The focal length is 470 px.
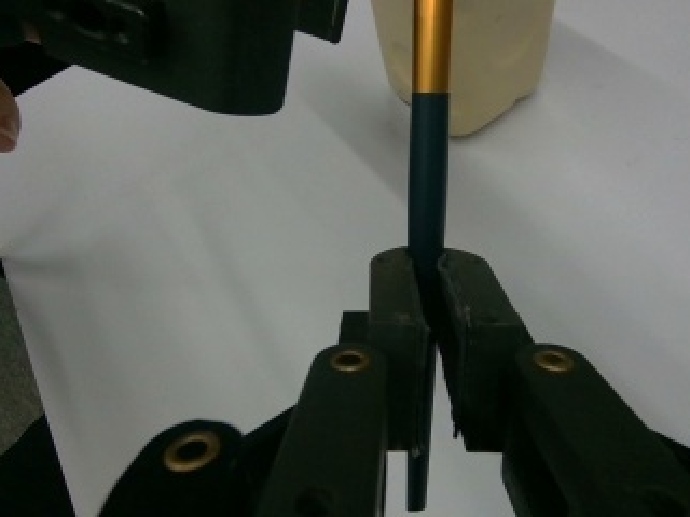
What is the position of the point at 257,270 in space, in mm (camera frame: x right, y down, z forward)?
(-51, 7, 285)

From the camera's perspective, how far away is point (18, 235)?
0.35 m

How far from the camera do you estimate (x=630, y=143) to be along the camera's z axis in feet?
0.85

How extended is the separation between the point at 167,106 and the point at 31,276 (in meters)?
0.15

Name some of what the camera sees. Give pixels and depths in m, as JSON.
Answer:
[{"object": "pale cup", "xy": [464, 59], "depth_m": 0.233}, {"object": "brush", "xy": [428, 205], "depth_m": 0.081}]

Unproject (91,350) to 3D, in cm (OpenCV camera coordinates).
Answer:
(-14.9, 5.4, 29.0)

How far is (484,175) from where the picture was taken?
10.81 inches

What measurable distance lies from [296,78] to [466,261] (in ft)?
1.00

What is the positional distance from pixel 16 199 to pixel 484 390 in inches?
15.92

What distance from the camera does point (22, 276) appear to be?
33.1cm

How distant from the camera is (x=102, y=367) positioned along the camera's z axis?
282mm

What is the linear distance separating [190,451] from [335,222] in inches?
9.25

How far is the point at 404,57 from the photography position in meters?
0.26

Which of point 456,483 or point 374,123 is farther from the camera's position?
point 374,123

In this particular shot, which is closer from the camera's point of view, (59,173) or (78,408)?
(78,408)

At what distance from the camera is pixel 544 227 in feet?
0.82

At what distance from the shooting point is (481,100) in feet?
0.85

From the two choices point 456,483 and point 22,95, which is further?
point 22,95
